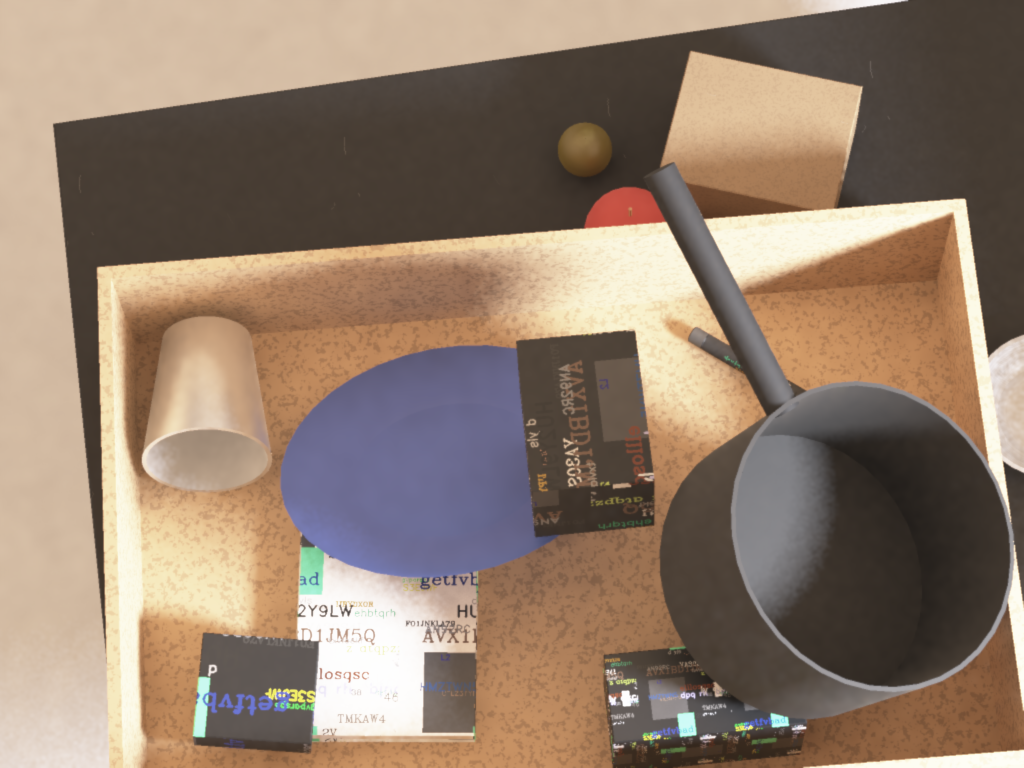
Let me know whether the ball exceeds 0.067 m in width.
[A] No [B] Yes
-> A
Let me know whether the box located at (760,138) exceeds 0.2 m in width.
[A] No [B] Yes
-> A
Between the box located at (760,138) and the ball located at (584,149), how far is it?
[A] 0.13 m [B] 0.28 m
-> A
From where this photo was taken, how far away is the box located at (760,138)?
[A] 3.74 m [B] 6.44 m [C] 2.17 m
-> C
